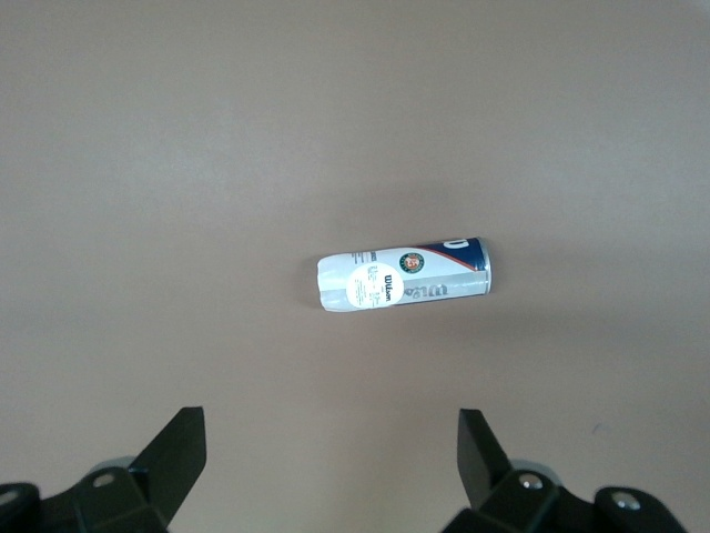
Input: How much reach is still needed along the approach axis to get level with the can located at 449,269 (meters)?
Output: 0.365 m
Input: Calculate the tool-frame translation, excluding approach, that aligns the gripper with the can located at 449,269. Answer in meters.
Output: right: 0.121 m and up: 0.033 m
